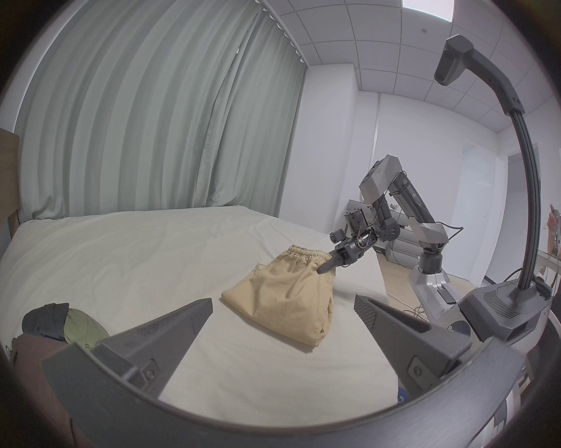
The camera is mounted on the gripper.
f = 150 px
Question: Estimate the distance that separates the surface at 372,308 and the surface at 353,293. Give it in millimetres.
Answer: 489 millimetres

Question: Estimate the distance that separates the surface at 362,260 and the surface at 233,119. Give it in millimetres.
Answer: 1582 millimetres

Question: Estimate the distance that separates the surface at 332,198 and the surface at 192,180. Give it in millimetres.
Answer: 1801 millimetres

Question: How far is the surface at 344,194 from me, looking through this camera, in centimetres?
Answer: 252.6 centimetres

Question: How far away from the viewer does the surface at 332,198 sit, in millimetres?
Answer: 2128 millimetres

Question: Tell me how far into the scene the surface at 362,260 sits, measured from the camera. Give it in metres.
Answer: 0.796 metres

